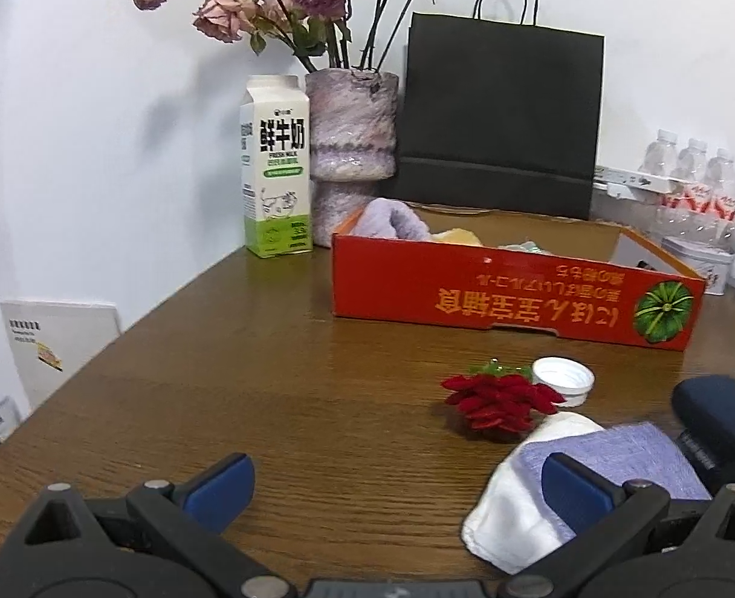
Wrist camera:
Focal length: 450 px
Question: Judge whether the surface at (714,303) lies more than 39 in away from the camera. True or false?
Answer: False

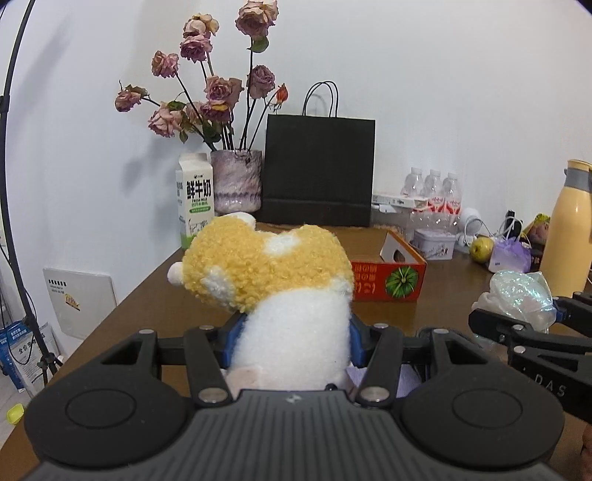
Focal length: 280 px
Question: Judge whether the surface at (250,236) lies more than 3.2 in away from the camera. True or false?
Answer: True

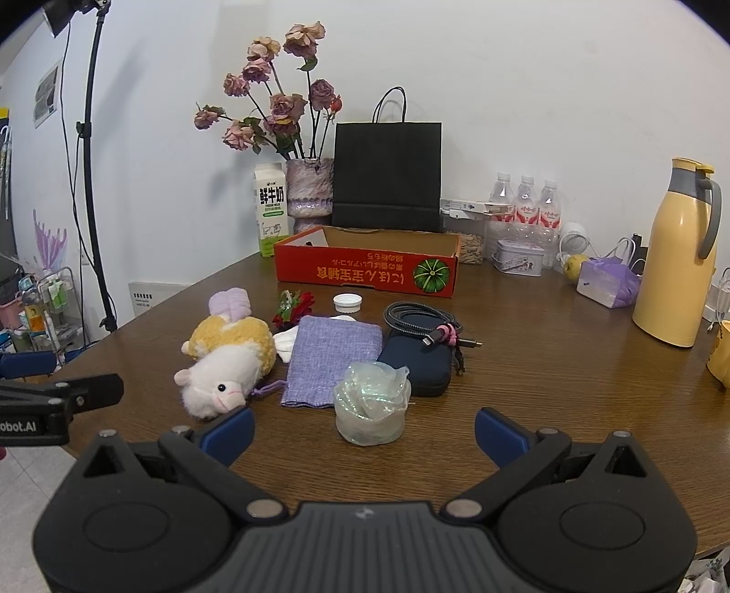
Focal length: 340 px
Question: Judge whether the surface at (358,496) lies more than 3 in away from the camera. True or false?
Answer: True

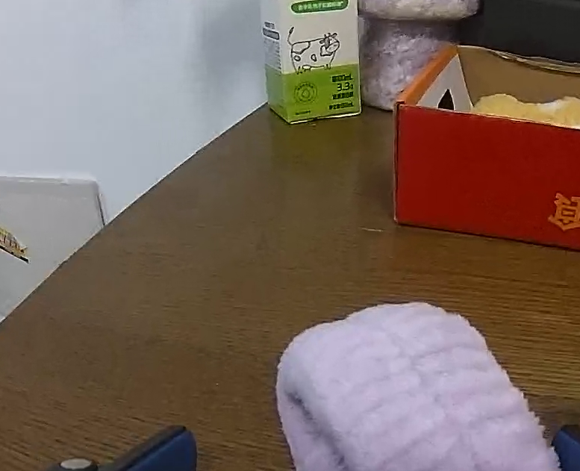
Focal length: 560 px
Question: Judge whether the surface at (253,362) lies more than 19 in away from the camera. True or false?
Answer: False

